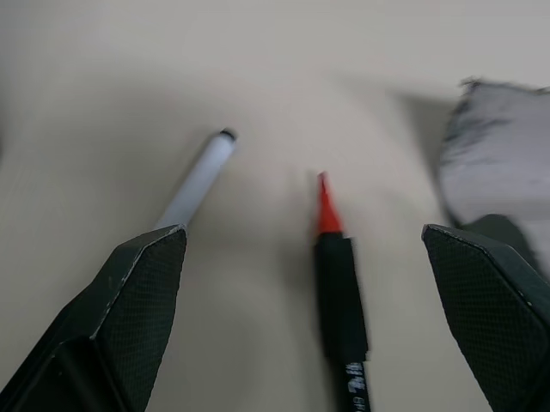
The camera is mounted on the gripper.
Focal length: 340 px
Need depth of the point at (481,323) from the camera.

Approx. 7.2 centimeters.

What's the distance to the point at (313,333) from the camera position?

Approx. 12.0 centimeters.

checking depth order, the point at (320,314) or the point at (408,172) nearer the camera?

The point at (320,314).

how far apart the point at (492,342) and the point at (495,169)

Approx. 14.4 centimeters.

Estimate the distance between the camera and the point at (492,342).

Approx. 6.8 centimeters.

I need to know which is nearer the camera, the point at (535,388) or the point at (495,169).

The point at (535,388).

Next, the distance between the point at (481,323) and the point at (408,172).

Approx. 10.4 centimeters.

